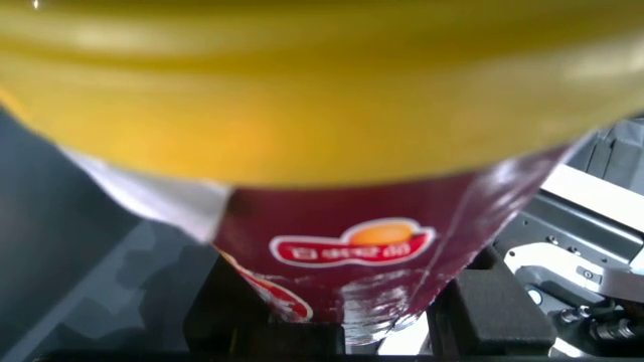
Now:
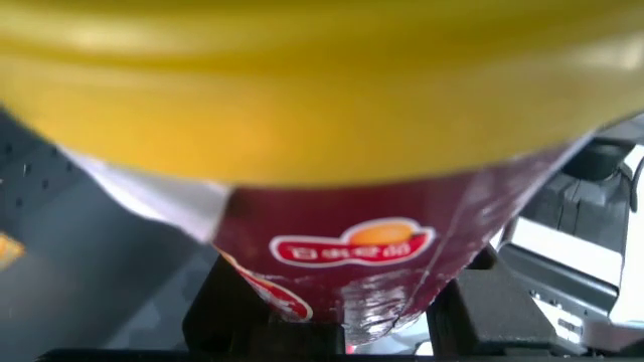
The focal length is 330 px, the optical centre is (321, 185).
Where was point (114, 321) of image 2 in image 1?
[78, 264]
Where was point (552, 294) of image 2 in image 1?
[571, 240]
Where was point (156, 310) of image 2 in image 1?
[129, 252]
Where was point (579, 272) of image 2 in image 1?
[604, 217]
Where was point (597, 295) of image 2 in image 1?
[620, 242]
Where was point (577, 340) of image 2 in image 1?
[594, 288]
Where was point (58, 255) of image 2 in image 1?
out of view
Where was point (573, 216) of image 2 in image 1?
[604, 158]
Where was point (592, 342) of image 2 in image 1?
[610, 291]
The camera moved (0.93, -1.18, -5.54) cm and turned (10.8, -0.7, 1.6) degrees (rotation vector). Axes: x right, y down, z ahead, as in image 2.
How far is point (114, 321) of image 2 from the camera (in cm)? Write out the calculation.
Match in image 1: (78, 264)
Lens distortion: small
With the camera's turn undone = (78, 264) rotated by (-10.8, 0.7, -1.6) degrees = (71, 340)
Disparity in x = 71 - 114 = -43 px
Pixels from centre = 71 - 321 = -250 px
Depth = (focal length * move right - pixels from centre * move ahead) / disparity = (330 * 0.93 - (-250) * (-5.54)) / (-43) = (306.9 - 1385) / (-43) = -1078.1 / (-43) = 25.1 cm
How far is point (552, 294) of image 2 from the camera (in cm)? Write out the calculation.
Match in image 1: (571, 240)
Lens distortion: small
With the camera's turn undone = (571, 240) rotated by (-10.8, 0.7, -1.6) degrees = (592, 300)
Disparity in x = 592 - 552 = 40 px
Pixels from centre = 592 - 321 = 271 px
Depth = (focal length * move right - pixels from centre * move ahead) / disparity = (330 * 0.93 - 271 * (-5.54)) / 40 = (306.9 - (-1501.34)) / 40 = 1808.24 / 40 = 45.2 cm
